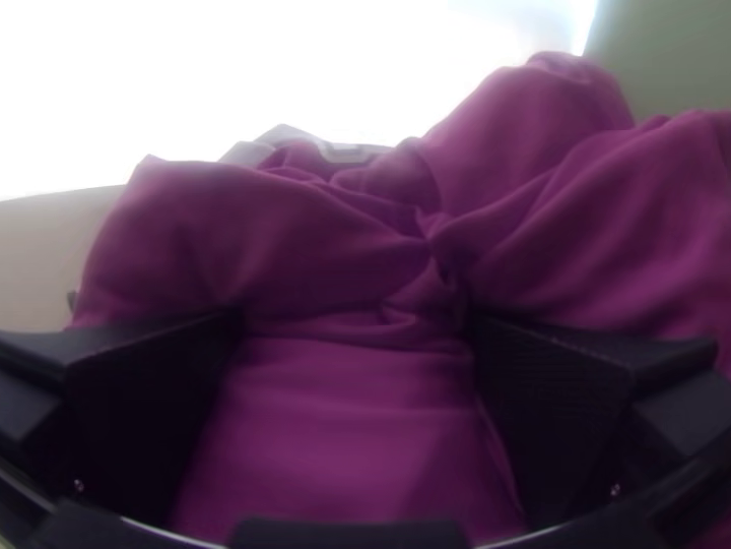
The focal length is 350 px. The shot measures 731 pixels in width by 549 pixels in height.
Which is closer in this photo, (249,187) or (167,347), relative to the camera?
(167,347)

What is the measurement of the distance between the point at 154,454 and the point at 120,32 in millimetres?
523

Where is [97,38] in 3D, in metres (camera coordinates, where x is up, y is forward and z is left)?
(0.319, 0.293, 0.379)

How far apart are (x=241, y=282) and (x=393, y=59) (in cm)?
44.8

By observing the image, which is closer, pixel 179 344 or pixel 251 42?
pixel 179 344

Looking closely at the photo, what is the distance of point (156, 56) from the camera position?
343 mm

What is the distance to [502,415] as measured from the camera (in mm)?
87

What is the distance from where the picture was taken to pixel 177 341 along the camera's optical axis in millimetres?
72

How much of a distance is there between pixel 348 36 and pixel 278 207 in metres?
0.414

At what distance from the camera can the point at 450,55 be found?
1.374 feet

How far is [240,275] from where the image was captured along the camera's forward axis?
9.1 cm

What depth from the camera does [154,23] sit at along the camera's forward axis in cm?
30.9

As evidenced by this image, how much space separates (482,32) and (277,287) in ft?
1.614

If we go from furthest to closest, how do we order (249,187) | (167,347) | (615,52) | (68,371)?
1. (615,52)
2. (249,187)
3. (167,347)
4. (68,371)

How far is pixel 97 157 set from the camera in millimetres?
402

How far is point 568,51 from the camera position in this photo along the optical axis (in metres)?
0.408

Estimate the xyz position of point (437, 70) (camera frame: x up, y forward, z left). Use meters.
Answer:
(0.292, 0.437, -0.108)

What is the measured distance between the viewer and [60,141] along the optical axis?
1.189ft

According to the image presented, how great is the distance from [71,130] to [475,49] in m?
0.636

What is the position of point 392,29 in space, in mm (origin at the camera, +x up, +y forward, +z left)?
(322, 381, -40)

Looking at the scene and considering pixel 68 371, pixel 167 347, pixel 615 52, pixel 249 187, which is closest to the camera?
pixel 68 371
